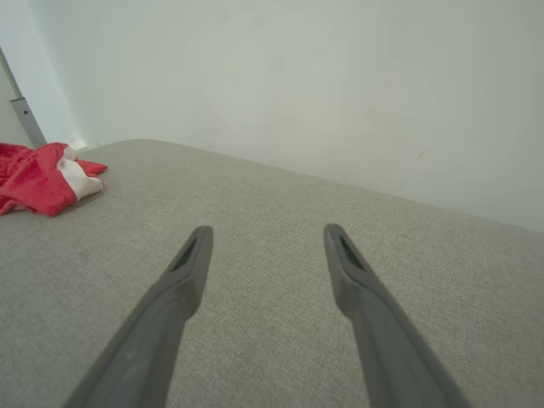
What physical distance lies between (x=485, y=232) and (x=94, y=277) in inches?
13.47

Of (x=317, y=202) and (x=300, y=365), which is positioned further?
(x=317, y=202)

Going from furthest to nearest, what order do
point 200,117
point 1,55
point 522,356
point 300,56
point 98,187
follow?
point 1,55
point 200,117
point 300,56
point 98,187
point 522,356

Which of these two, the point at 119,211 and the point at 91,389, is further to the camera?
the point at 119,211

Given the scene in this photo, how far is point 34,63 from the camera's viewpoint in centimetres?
93.3

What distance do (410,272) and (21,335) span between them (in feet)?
0.924

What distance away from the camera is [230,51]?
21.83 inches

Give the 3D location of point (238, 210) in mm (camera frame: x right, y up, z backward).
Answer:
(-34, -6, -288)

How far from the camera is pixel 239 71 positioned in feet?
1.841

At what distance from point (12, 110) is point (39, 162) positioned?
0.840 m

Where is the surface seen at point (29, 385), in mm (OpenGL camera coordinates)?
(-145, -108, -154)

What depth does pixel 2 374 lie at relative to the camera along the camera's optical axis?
16.1 centimetres

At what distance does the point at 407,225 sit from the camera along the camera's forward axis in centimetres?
26.1

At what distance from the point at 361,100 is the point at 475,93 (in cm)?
15.6

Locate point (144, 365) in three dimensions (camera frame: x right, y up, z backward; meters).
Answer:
(-0.028, -0.035, -0.058)

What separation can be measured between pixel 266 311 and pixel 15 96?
1164 mm

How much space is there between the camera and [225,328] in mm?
173

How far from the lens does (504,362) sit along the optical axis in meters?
0.143

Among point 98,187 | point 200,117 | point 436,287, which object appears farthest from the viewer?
point 200,117

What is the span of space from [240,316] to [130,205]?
19.9 centimetres

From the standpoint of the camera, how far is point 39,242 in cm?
26.5

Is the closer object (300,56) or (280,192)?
(280,192)

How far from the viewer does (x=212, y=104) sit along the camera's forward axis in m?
0.635
